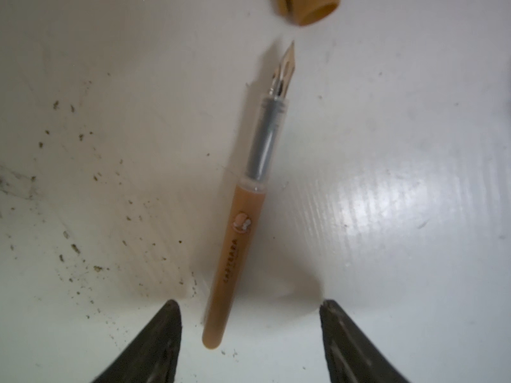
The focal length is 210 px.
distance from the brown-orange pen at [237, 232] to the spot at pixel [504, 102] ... 3.9 inches
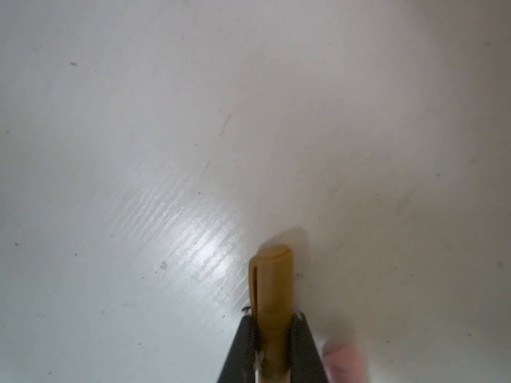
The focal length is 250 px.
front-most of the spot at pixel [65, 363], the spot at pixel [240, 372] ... The spot at pixel [240, 372]
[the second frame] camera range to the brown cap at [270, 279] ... 3.2 inches
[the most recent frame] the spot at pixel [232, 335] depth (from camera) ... 4.1 inches
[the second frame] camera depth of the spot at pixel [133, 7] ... 3.2 inches
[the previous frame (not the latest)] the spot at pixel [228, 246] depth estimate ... 3.6 inches
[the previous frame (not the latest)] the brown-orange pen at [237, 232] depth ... 3.4 inches
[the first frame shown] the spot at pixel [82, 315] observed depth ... 4.5 inches
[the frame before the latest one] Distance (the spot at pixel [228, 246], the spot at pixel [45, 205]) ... 3.4 inches
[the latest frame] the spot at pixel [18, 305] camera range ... 4.6 inches
